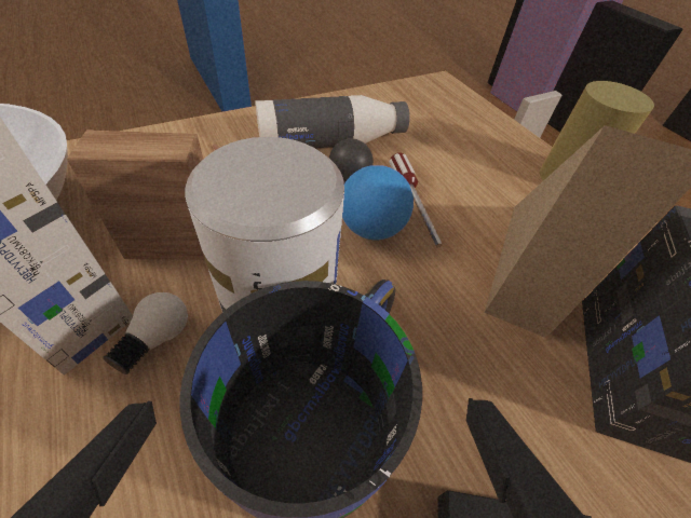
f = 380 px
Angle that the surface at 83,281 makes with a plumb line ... 0 degrees
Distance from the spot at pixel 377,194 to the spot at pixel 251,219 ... 12.6 centimeters
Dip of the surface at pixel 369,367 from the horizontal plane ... 87 degrees
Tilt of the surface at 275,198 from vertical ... 90 degrees
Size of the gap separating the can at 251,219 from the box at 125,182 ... 2.7 centimeters
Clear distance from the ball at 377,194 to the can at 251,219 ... 3.7 centimeters
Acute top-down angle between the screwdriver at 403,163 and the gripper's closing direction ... 78 degrees
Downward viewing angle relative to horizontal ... 50 degrees
